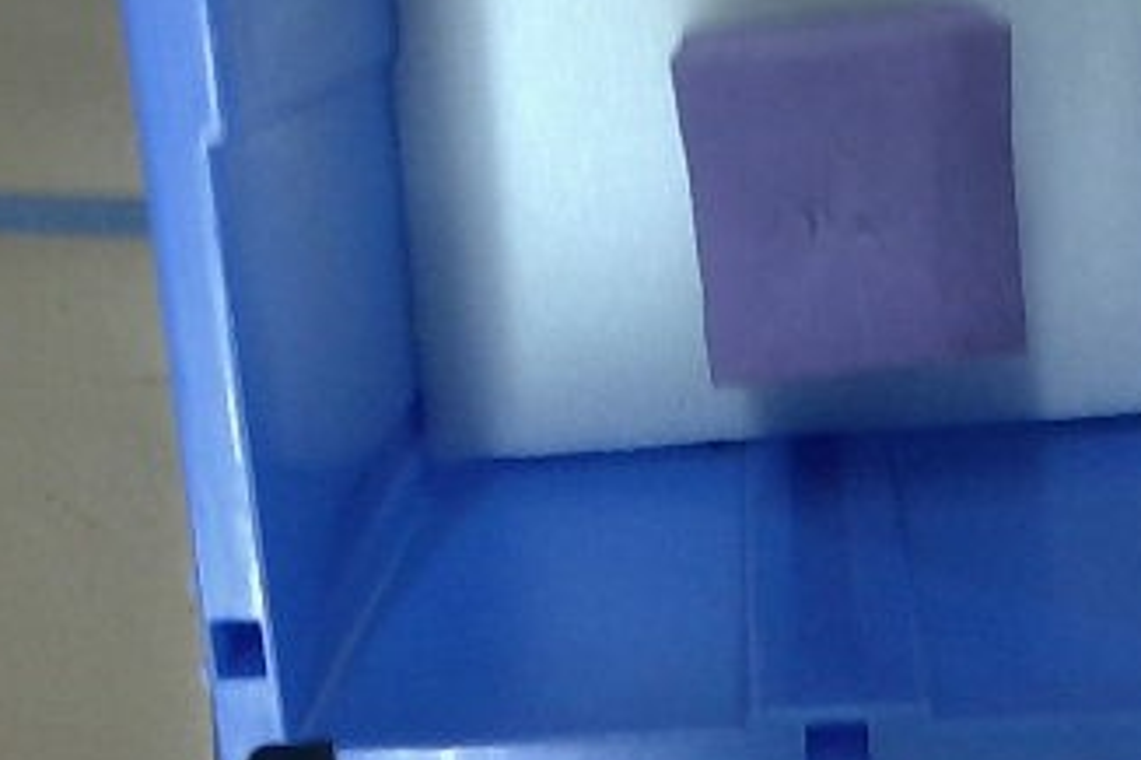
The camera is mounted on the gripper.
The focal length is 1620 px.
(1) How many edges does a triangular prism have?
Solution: A triangular prism has nine edges.
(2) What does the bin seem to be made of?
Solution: Hard plastic
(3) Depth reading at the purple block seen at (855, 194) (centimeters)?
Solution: 29.3 cm
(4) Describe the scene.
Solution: A blue bin with a pale, whitish base is seen from above, with a purple block inside it. The block casts a soft shadow towards the near side of the bin. Outside the bin on the left is a beige surface crossed by a bluish-grey stripe.
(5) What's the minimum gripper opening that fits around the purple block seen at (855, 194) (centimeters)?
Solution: 5.7 cm
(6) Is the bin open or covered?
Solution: Open at the top
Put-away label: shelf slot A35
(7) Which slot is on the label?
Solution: The label gives slot A35.
